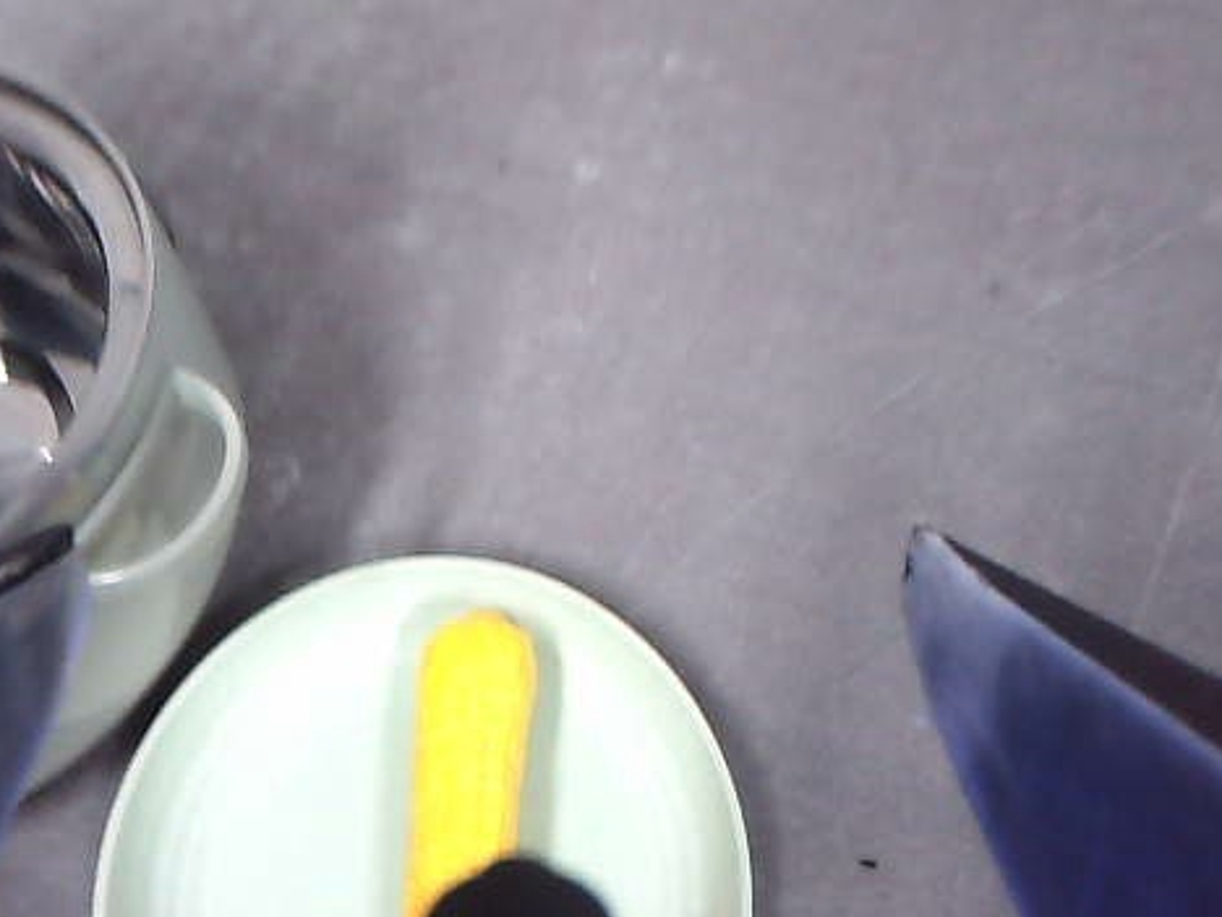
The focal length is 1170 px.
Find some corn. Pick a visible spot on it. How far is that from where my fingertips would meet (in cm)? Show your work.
Where the fingertips would meet: at (497, 555), depth ~ 13.4 cm
Corn: at (471, 738), depth ~ 36.6 cm
Forward = object depth - fingertip depth = 36.6 - 13.4 = 23.2 cm
Right of the fingertips ~ -0.8 cm
Down from the fingertips ~ 10.2 cm
Straight-line distance = sqrt(forward**2 + right**2 + down**2) = sqrt(23.2**2 + (-0.8)**2 + 10.2**2) = 25.4 cm
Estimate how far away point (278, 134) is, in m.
0.57
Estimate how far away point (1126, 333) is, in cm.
49.0
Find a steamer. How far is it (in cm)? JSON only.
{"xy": [152, 463], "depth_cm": 33.9}
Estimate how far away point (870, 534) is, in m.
0.44
